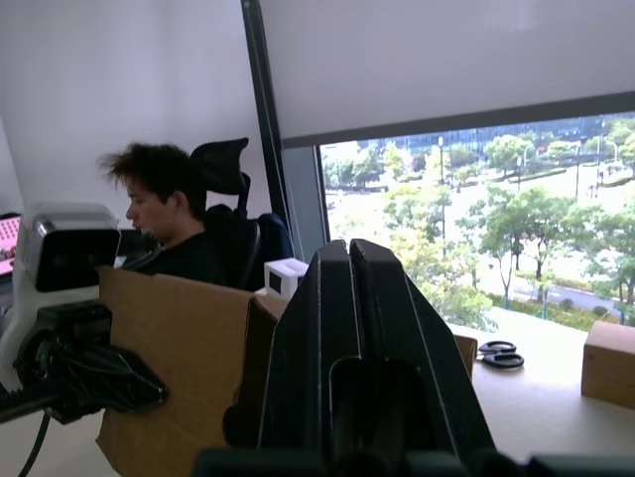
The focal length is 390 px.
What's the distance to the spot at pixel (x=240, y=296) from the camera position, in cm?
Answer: 14.2 centimeters
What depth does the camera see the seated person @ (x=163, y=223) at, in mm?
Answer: 894 millimeters
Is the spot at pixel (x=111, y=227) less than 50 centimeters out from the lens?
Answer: yes
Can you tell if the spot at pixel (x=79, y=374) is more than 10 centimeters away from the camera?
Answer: yes
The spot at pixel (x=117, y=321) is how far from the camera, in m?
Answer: 0.196 meters
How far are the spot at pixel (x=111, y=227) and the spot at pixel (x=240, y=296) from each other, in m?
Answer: 0.128 meters
